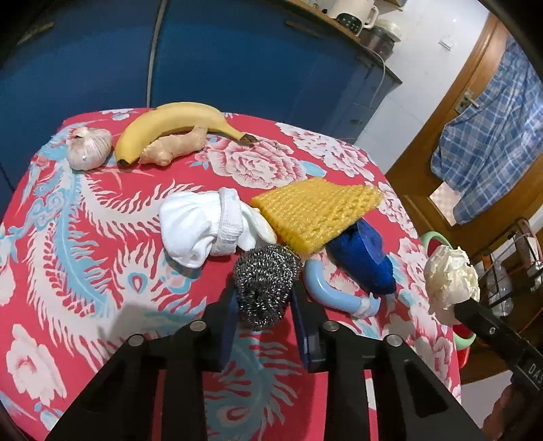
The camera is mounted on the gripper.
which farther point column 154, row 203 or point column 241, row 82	point column 241, row 82
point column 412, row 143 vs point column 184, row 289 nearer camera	point column 184, row 289
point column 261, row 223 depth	0.14 meters
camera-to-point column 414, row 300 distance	0.19 meters
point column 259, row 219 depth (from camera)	0.14 meters
